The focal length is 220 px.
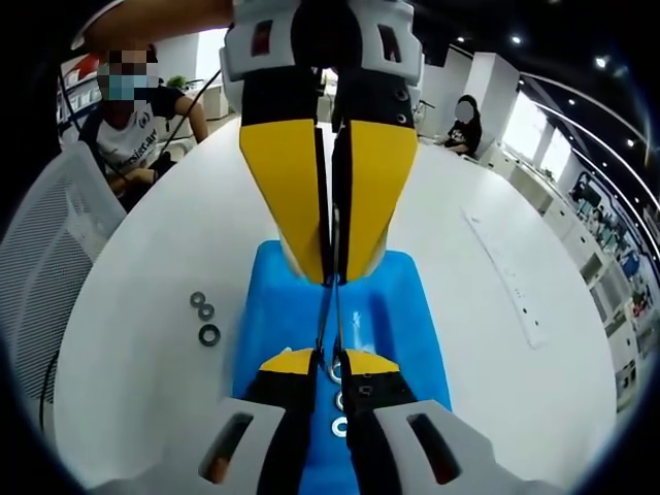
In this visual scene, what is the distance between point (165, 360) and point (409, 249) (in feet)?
0.94

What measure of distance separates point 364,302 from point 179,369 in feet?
0.56

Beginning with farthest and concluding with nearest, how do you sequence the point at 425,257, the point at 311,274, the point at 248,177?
the point at 248,177 → the point at 425,257 → the point at 311,274

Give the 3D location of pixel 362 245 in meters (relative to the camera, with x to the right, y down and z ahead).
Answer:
(0.008, -0.002, 0.062)

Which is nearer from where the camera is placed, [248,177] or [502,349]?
[502,349]

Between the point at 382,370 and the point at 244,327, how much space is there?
80mm

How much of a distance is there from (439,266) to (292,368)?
0.23 metres

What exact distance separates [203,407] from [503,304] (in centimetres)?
34.6

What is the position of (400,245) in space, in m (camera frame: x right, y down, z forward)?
(0.084, -0.007, 0.263)

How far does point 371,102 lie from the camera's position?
0.05m

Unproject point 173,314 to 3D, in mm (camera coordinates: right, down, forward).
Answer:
(-140, 55, 149)

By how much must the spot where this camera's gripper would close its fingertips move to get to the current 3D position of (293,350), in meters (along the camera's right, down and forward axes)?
(-0.034, 0.013, 0.027)

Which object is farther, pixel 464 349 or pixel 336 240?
pixel 464 349

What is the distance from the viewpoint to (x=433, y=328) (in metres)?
0.13

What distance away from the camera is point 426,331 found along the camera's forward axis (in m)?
0.13

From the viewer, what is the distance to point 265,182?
0.175ft

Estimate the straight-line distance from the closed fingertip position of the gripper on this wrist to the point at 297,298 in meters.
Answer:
0.07

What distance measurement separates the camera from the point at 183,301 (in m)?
0.16

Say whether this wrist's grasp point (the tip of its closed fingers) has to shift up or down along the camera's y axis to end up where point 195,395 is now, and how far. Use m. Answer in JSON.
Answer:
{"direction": "down", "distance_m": 0.044}

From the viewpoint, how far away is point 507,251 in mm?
311

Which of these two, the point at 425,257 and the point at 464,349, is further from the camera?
the point at 425,257

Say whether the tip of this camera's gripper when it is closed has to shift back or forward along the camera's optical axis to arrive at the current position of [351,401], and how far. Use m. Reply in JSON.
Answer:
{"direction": "back", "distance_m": 0.062}

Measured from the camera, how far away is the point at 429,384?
11.0cm

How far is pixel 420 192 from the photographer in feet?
1.25

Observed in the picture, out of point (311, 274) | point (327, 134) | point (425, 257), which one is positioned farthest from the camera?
point (327, 134)

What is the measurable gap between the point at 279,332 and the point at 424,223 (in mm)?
257

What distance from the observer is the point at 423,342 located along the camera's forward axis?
0.13 meters
